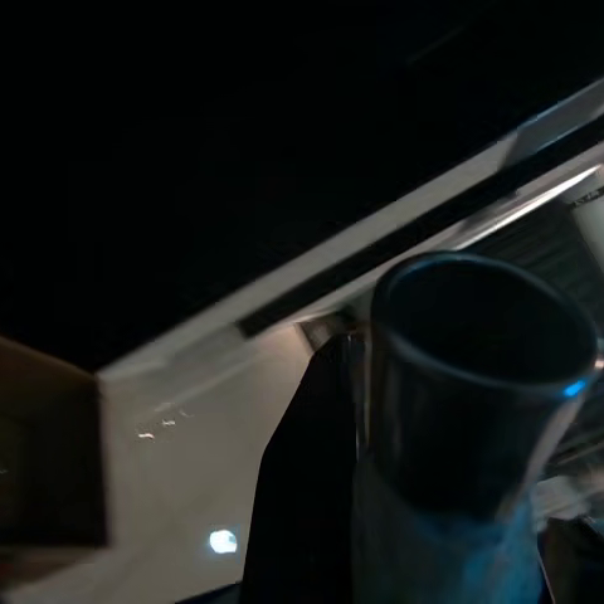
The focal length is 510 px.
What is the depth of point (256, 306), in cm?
95.3
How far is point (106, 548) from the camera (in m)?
0.703
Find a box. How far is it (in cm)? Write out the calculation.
Position in the image: (18, 459)
Endpoints: (20, 345), (20, 580)
Apparent size = 580 − 345 = 235 px
True size ≈ 32.7 cm
Distance from the camera = focal length × true size / apparent size = 510 × 32.7 / 235 = 71.0 cm
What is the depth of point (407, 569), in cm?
6.7
